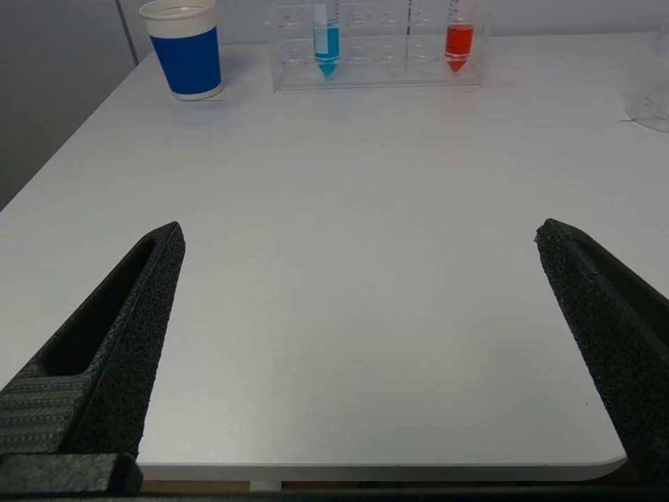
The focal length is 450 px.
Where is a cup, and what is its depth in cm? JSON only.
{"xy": [187, 49], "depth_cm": 46.9}
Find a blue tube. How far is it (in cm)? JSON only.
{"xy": [327, 38], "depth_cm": 49.2}
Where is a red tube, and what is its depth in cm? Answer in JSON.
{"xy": [459, 42], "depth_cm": 48.3}
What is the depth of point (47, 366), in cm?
7.5
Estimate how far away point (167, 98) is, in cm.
52.3
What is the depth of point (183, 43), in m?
0.465
